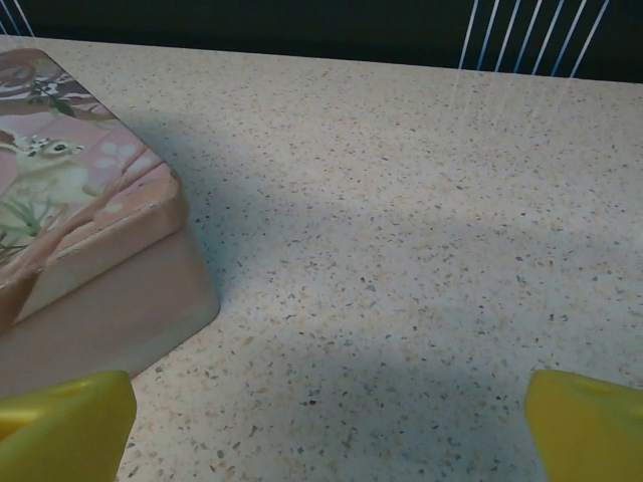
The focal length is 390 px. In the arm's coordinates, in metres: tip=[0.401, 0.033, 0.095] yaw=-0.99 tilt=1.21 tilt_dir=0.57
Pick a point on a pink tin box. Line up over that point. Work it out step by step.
Pink tin box: at (105, 285)
Where the gripper would land: (325, 477)
Error right in the picture ≈ -0.079 m
Error up in the picture ≈ 0.047 m
Picture right, in the arm's axes = (cos(yaw), sin(yaw)) = (cos(-0.99), sin(-0.99)) = (0.549, -0.836)
Picture up, in the arm's axes = (-sin(yaw), cos(yaw)) = (0.836, 0.549)
Move = error right × picture right + error up × picture up = -0.079 × (0.549, -0.836) + 0.047 × (0.836, 0.549) = (-0.004, 0.092) m
New position = tip + move = (0.401, 0.033) + (-0.004, 0.092) = (0.397, 0.125) m
Length of the move = √((-0.004)² + 0.092²) = 0.092 m
Lined up already (within 0.02 m)? 0.092 ≥ 0.02, so no
